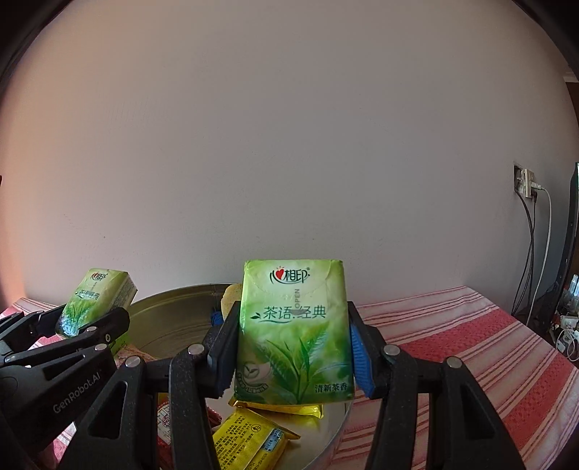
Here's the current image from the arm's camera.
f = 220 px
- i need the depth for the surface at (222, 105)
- 24.1 cm.
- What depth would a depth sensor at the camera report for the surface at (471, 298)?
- 30.5 cm.
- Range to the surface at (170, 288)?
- 29.9 cm.
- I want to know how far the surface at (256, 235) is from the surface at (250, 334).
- 21.0 cm.
